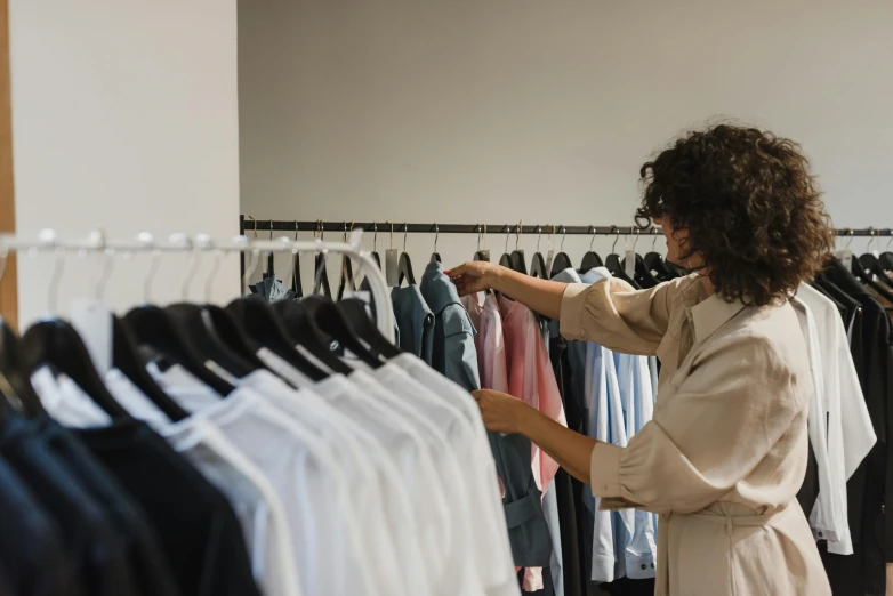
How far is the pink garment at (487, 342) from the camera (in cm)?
160.7
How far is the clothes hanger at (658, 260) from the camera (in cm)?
197.8
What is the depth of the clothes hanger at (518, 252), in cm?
179.7
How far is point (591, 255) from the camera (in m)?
1.938
